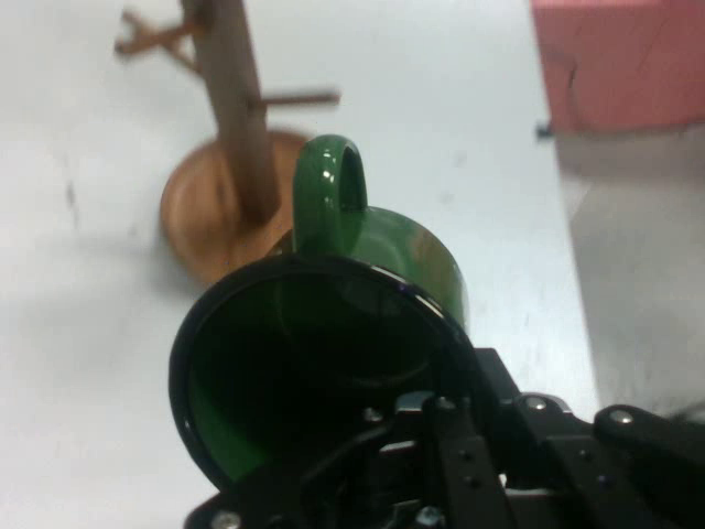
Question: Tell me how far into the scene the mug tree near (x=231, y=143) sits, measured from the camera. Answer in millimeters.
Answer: 408 mm, roughly.

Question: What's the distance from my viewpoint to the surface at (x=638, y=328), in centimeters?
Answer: It's roughly 111.5 cm from the lens.

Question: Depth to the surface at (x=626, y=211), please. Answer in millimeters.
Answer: Its depth is about 1227 mm.

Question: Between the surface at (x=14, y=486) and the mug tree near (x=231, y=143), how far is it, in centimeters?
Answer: About 25.8 cm apart.

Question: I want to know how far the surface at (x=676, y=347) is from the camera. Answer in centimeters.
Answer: It's about 110.2 cm away.

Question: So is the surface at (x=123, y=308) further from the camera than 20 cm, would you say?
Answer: yes

